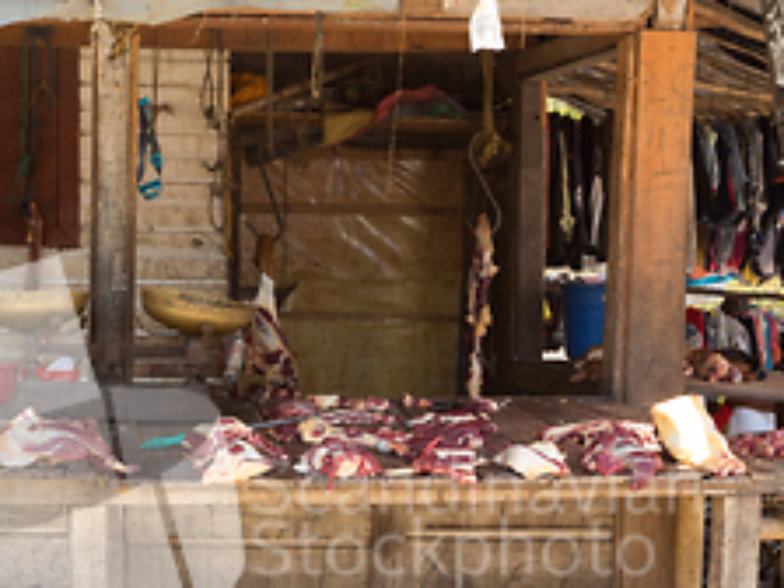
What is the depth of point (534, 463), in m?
4.629
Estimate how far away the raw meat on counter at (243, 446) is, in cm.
464.5
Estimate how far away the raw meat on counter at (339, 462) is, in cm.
462.5
